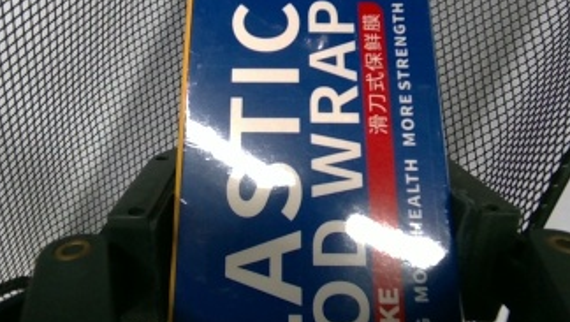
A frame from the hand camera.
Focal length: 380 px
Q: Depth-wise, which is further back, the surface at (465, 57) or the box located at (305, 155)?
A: The surface at (465, 57).
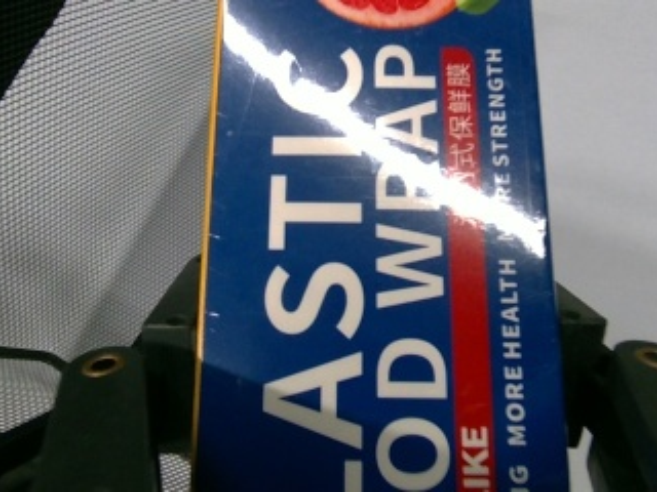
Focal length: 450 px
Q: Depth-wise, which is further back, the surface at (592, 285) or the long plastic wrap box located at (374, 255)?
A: The surface at (592, 285).
